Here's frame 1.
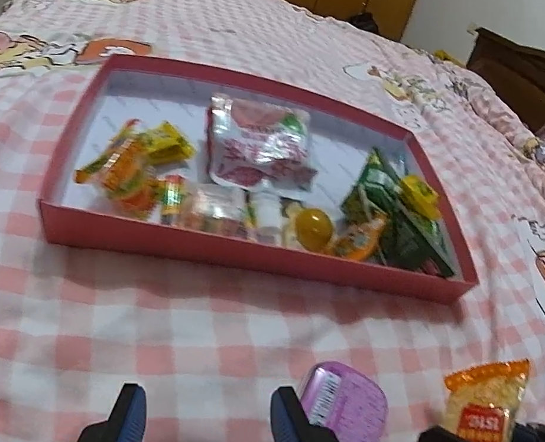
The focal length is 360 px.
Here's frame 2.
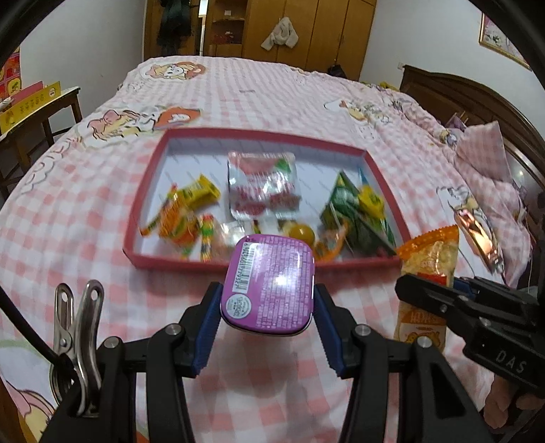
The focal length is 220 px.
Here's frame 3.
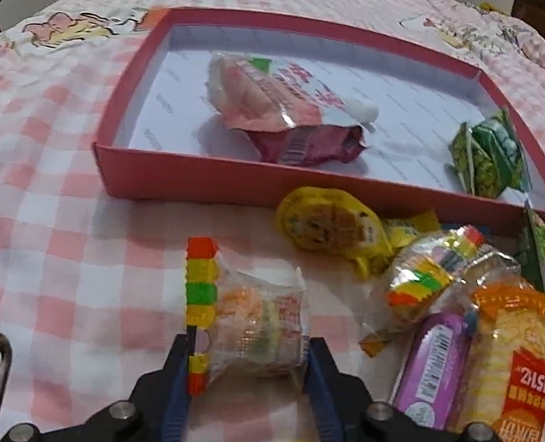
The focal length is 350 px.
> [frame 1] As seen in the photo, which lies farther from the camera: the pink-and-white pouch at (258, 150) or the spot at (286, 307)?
The pink-and-white pouch at (258, 150)
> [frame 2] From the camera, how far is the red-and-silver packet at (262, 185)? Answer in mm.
About 203 mm
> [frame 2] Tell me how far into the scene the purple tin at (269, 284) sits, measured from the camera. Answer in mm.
About 108 mm
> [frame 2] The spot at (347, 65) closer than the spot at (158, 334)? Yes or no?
No
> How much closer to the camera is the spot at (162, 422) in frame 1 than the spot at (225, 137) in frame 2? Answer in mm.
131 mm
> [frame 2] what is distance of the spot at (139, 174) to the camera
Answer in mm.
About 220 mm
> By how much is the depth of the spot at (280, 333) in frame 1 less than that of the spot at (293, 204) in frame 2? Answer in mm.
36 mm
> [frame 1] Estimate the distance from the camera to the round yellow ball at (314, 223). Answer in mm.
About 218 mm
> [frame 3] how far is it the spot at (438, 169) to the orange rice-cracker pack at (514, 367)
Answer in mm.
About 138 mm
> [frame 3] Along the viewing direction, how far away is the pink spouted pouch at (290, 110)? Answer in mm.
About 139 mm
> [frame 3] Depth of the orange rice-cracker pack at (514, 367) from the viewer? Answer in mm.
About 87 mm
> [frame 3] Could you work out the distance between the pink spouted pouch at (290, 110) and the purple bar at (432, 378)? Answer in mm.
About 120 mm
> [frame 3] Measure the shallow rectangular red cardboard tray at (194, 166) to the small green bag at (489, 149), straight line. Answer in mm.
About 164 mm
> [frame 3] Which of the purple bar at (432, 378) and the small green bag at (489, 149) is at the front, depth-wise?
The purple bar
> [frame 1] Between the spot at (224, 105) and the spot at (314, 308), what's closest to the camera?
The spot at (314, 308)
